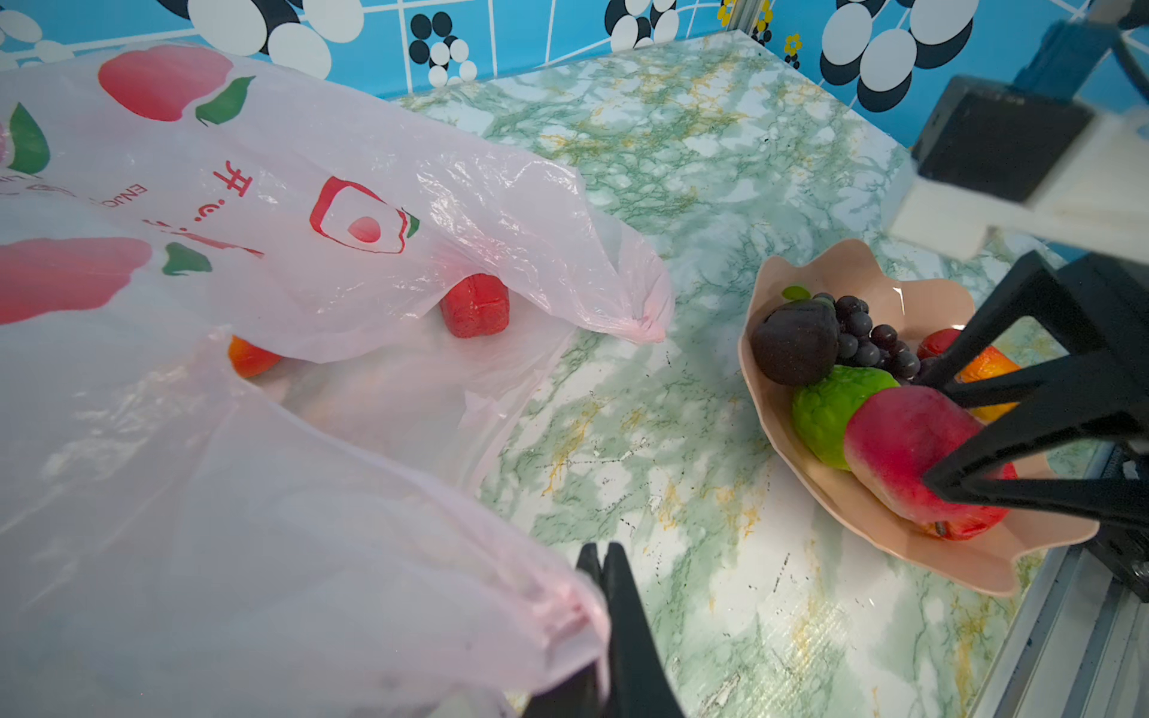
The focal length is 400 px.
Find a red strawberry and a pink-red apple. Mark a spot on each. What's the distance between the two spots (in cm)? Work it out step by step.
Red strawberry: pixel (476, 304), depth ≈ 29.4 cm
Pink-red apple: pixel (900, 435), depth ≈ 18.9 cm
Gap across the image ≈ 24.0 cm
Depth gap = 29.4 − 18.9 = 10.5 cm
Distance = √(gap across the image² + depth gap²) = √(24.0² + 10.5²) = 26.2 cm
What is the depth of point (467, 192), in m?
0.235
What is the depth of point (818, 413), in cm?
27.3
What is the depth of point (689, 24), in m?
0.707
